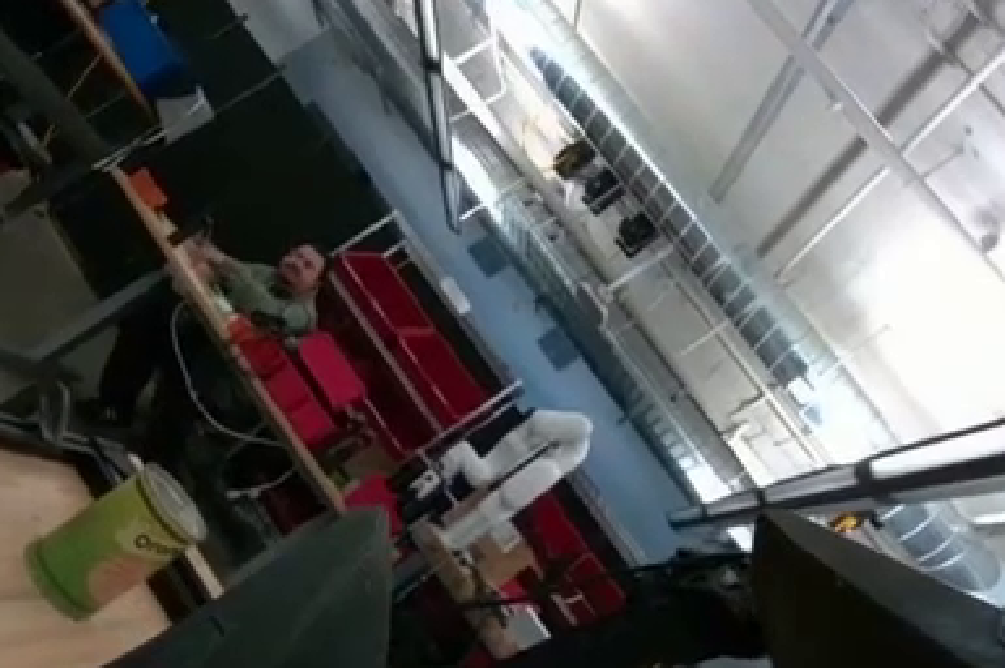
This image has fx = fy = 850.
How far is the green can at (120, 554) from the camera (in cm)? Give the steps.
Physical span ≈ 6.3 cm
Edge pixels: (89, 507), (139, 581)
Apparent span = sqrt((139 - 89)^2 + (581 - 507)^2) = 89 px
Depth = focal length * physical span / apparent span = 850 * 6.3 / 89 = 60.2 cm
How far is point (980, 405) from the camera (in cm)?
336.3
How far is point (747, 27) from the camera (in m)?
3.20
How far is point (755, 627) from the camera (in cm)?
64.7
